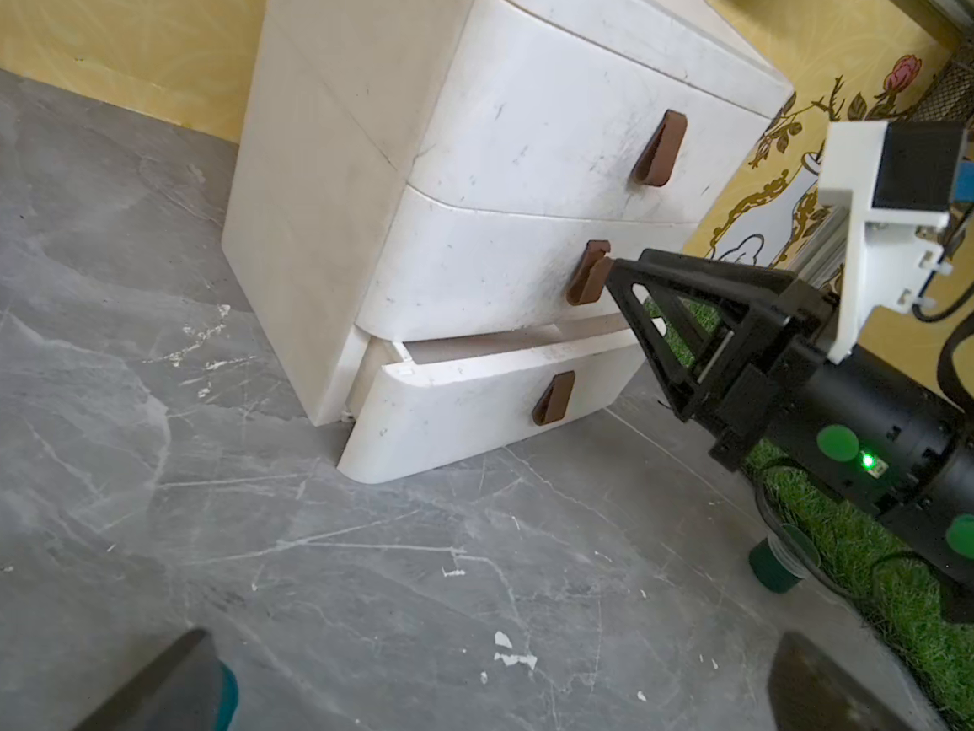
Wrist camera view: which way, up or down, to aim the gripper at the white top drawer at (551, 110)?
up
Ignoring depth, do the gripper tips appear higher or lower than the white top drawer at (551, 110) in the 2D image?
lower
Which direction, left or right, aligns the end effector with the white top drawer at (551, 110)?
right
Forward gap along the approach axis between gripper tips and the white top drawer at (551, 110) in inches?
7.8 inches
